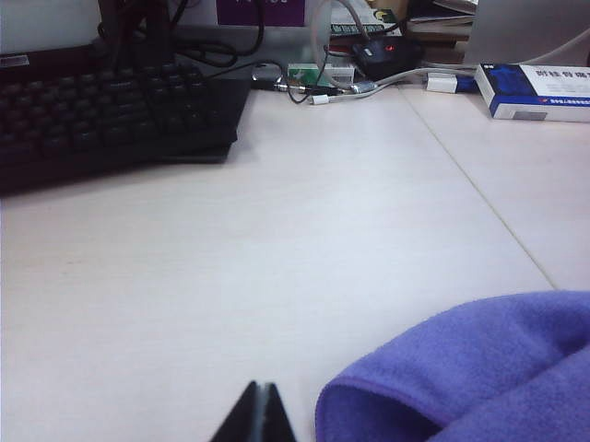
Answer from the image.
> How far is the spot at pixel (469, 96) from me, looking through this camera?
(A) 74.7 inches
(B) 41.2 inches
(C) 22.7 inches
C
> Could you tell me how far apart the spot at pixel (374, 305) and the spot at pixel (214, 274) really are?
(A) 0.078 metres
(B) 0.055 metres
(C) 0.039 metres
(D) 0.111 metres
D
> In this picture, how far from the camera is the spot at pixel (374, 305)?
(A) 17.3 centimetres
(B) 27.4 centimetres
B
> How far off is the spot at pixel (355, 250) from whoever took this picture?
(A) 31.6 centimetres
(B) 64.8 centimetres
A
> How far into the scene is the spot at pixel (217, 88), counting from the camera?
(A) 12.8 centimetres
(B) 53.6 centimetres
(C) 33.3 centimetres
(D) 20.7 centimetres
B
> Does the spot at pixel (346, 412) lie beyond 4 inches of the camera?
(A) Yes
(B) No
A
